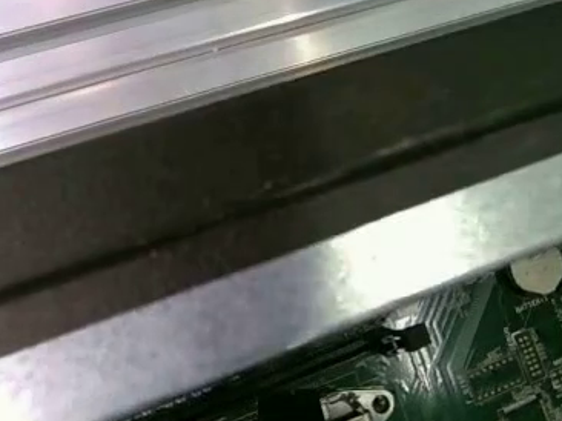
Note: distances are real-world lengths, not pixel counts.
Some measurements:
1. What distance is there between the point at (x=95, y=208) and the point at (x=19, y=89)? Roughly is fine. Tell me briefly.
18 centimetres
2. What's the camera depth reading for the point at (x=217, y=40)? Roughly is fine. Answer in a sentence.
I'd say 22 centimetres.
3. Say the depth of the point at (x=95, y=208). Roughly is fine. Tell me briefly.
Roughly 4 centimetres from the viewpoint.
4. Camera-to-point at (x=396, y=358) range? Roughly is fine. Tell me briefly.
20 centimetres.
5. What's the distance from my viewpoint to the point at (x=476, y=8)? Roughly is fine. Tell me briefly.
About 24 centimetres from the camera.
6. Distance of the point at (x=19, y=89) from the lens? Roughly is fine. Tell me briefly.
Approximately 20 centimetres.
